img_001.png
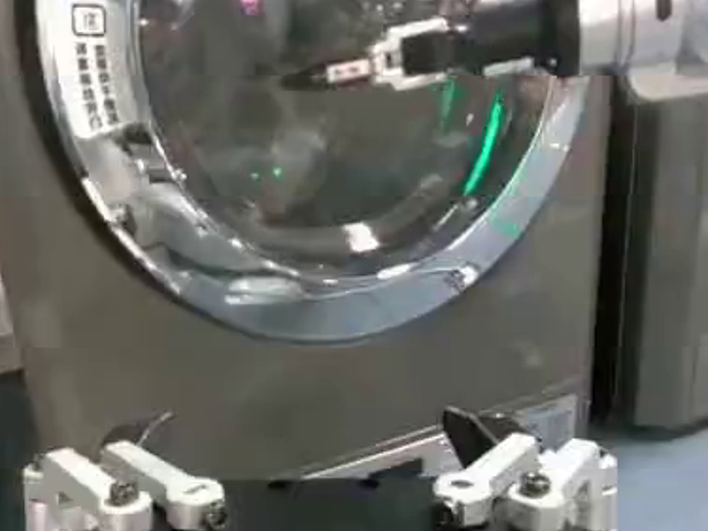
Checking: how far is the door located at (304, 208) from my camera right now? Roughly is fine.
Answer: 60 cm
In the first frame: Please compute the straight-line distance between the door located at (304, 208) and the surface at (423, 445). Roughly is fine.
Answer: 31 cm
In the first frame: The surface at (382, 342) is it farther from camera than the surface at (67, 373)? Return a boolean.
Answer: true
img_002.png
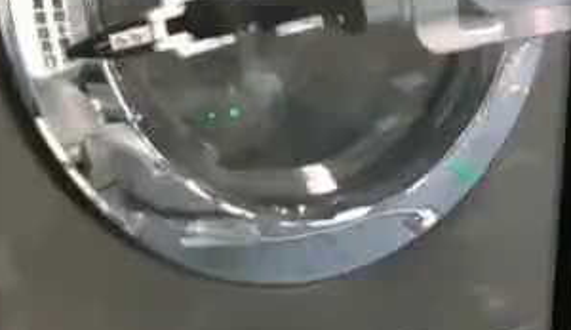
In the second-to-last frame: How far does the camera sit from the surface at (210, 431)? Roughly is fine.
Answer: 60 cm
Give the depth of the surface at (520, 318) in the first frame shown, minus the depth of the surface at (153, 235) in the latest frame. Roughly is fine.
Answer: 24 cm
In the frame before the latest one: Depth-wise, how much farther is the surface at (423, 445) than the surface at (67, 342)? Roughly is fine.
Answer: 18 cm
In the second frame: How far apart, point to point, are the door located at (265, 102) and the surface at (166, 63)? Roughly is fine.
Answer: 10 cm
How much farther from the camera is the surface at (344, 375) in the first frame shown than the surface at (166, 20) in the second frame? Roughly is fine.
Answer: 23 cm
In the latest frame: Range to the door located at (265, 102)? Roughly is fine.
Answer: 60 cm
